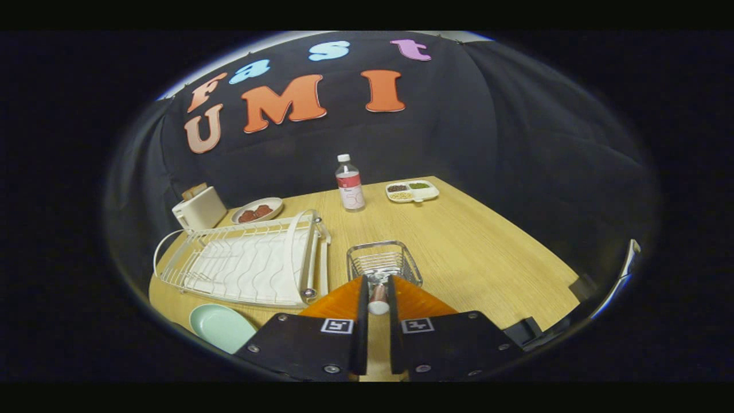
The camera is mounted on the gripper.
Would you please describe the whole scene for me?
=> A gripper with orange fingers reaches over a light wooden table that holds various kitchen items, including a white rack, a metal wire basket, a bottle and some dishes. Behind the table hangs a dark curtain decorated with large colourful letters.
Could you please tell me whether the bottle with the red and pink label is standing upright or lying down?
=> The bottle is standing upright.
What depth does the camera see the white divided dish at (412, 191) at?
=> About 57.7 cm
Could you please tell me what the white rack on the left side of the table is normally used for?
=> It is normally used for holding washed dishes while they drain and dry.
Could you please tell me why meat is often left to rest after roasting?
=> Resting helps the meat hold on to its juices when it is sliced.
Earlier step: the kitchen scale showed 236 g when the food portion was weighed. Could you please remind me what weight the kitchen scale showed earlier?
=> The kitchen scale showed 236 g.
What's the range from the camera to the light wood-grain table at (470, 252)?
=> About 32.1 cm
